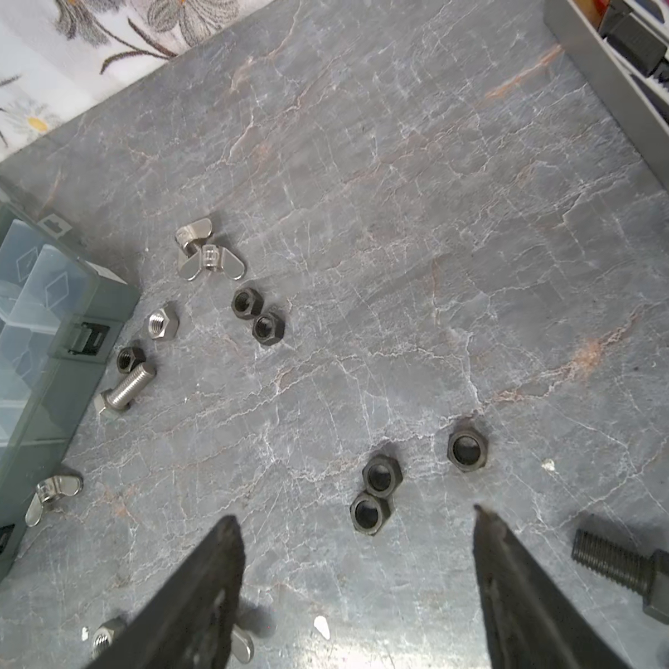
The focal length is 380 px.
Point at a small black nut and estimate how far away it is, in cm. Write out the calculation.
Pixel: (381, 475)
Edge pixels: (369, 494), (393, 457)
Size in the image = √((393 − 369)² + (494 − 457)²) = 44 px
Real size ≈ 2.4 cm
Distance from the camera = focal length × real size ÷ size in the image = 380 × 2.4 ÷ 44 = 20.7 cm
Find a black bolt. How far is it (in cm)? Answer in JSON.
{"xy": [652, 577], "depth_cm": 16.2}
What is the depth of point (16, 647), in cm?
33.3
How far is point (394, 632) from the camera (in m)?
0.21
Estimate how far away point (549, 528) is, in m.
0.20
